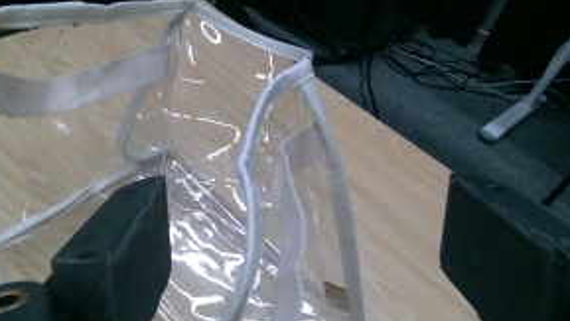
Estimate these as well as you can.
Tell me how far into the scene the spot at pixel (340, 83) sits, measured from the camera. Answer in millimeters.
The spot at pixel (340, 83) sits about 1646 millimeters away.
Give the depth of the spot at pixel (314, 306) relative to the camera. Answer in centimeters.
It's roughly 33.6 centimeters from the lens.
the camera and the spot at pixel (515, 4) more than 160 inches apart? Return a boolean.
False
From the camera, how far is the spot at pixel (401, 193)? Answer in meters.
That's 0.439 meters.
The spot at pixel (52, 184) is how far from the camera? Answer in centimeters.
Roughly 37.1 centimeters.
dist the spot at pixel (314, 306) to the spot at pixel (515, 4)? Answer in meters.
They're about 1.794 meters apart.
